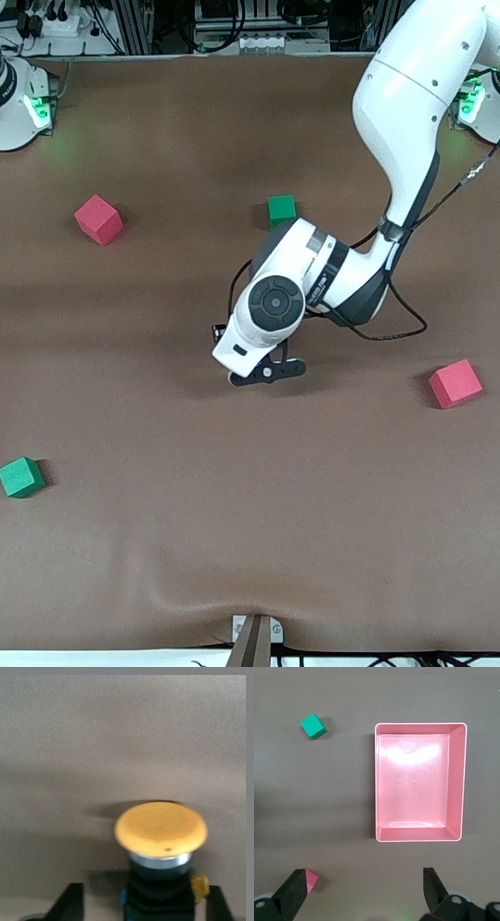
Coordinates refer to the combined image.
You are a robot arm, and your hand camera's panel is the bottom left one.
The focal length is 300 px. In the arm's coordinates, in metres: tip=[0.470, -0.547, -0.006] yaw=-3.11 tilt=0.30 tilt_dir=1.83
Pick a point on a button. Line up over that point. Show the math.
Button: at (160, 863)
Where the gripper would land: (144, 908)
Gap right in the picture ≈ 0.008 m
Gap up in the picture ≈ 0.053 m
Picture right, in the arm's axes = (cos(yaw), sin(yaw)) = (cos(-3.11), sin(-3.11)) = (-1.000, -0.032)
Picture up, in the arm's axes = (-sin(yaw), cos(yaw)) = (0.032, -1.000)
Move = gap right * picture right + gap up * picture up = 0.008 * (-1.000, -0.032) + 0.053 * (0.032, -1.000) = (-0.006, -0.053) m
Goal = tip + move = (0.470, -0.547) + (-0.006, -0.053) = (0.464, -0.600) m
Length of the move = sqrt((-0.006)^2 + (-0.053)^2) = 0.053 m
Already lined up (within 0.02 m)? 0.053 >= 0.02, so no
